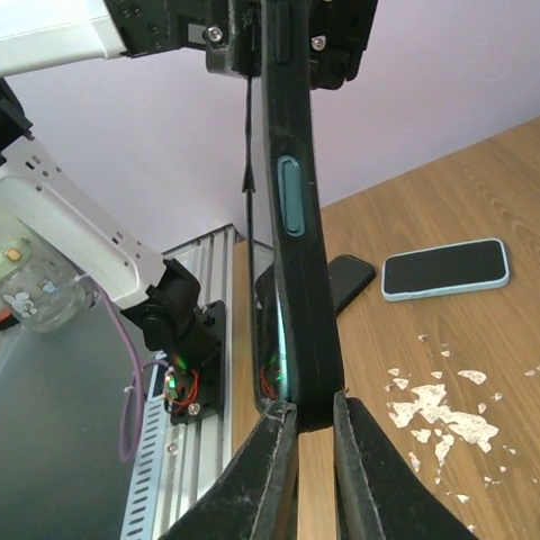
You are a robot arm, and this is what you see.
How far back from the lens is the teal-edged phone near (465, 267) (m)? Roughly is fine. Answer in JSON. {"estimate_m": 0.53}
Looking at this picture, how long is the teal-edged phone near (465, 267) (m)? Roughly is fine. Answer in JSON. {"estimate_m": 0.15}
